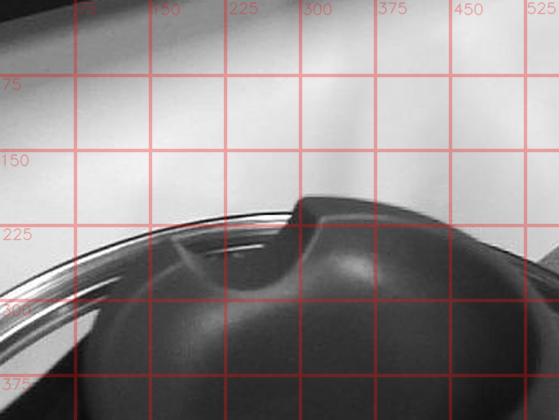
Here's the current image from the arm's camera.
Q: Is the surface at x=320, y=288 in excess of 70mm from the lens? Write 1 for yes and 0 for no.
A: 1
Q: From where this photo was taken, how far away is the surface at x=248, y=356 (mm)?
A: 114mm
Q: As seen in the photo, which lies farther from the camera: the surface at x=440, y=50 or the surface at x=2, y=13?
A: the surface at x=440, y=50
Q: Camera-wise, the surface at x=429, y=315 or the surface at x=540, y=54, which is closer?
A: the surface at x=429, y=315
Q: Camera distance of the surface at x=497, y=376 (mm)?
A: 109mm
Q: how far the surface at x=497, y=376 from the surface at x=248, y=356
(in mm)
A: 34mm
